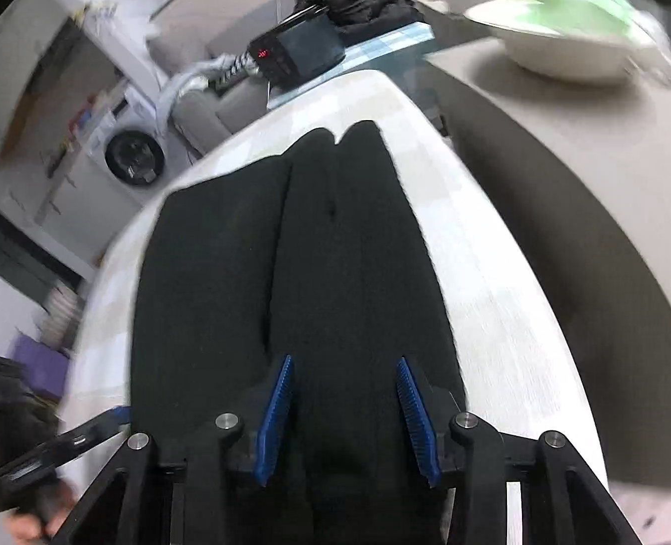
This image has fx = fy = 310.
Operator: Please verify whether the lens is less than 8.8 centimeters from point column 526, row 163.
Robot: no
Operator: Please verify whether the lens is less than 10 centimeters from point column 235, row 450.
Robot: yes
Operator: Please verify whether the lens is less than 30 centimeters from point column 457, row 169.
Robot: yes
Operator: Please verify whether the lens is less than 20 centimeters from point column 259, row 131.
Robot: no
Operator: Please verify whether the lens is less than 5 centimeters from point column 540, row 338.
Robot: no
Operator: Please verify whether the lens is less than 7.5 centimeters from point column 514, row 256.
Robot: no
